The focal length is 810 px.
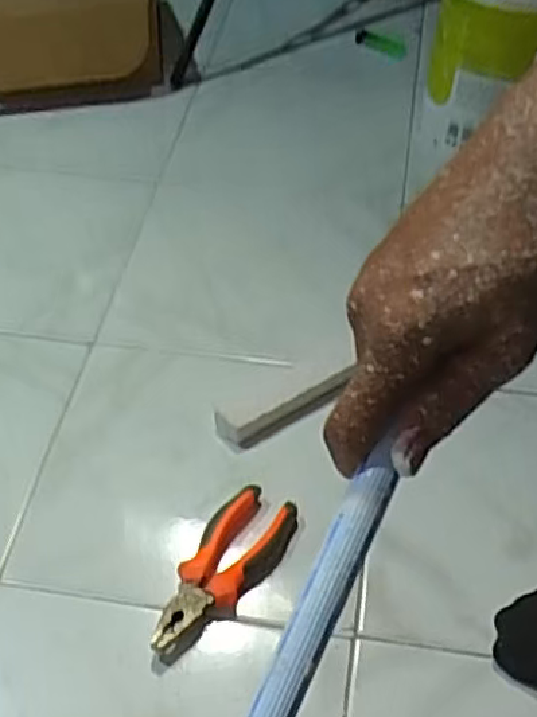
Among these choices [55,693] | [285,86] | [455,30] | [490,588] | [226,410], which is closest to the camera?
[55,693]

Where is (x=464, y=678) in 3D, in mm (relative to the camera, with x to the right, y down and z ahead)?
(155, 250, 605)

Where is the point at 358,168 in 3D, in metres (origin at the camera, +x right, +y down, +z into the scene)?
(0.123, -0.245, 1.243)

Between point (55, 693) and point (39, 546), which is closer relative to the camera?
point (55, 693)

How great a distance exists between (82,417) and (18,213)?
41.1 cm

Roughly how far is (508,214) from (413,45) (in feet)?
4.071

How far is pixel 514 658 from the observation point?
60.3cm

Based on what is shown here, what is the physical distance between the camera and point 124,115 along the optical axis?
49.58 inches

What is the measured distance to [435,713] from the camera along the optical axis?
0.580 metres

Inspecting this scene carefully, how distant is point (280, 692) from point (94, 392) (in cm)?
55.0

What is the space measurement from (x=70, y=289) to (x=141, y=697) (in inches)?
20.94

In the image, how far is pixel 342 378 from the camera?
2.697ft

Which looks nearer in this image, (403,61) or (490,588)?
(490,588)

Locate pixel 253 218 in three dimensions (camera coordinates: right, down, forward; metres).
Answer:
(-0.021, -0.163, 1.107)

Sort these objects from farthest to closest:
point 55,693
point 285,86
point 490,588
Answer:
point 285,86 → point 490,588 → point 55,693

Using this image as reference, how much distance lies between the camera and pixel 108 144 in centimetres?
121.3

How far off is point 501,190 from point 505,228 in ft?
0.055

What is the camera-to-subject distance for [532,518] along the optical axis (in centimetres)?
72.8

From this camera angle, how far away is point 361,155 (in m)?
1.267

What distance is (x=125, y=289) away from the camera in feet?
3.106

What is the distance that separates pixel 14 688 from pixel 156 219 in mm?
643

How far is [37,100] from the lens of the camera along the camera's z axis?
1.265 m
